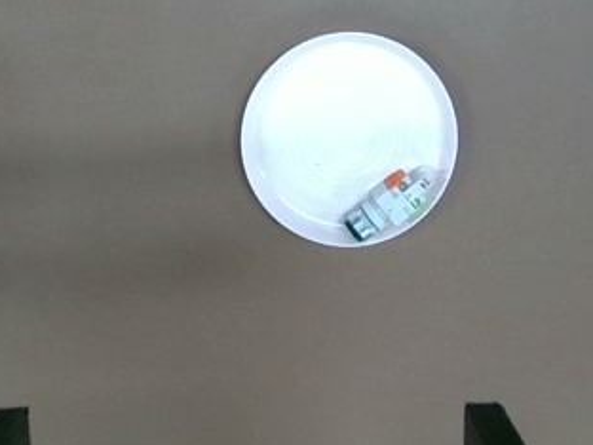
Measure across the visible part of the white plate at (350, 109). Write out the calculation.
Physical size ≈ 18.3 cm
Edge pixels: (242, 139), (457, 139)
Size in the image = 457 − 242 = 215 px
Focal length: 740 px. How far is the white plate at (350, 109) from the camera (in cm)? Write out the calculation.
Depth = focal length × physical size / size in the image = 740 × 18.3 / 215 = 63.0 cm
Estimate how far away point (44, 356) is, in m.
0.673
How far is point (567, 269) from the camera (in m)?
0.659
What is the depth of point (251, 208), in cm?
65.2
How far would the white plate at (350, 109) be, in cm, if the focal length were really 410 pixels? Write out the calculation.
Depth = focal length × physical size / size in the image = 410 × 18.3 / 215 = 34.9 cm
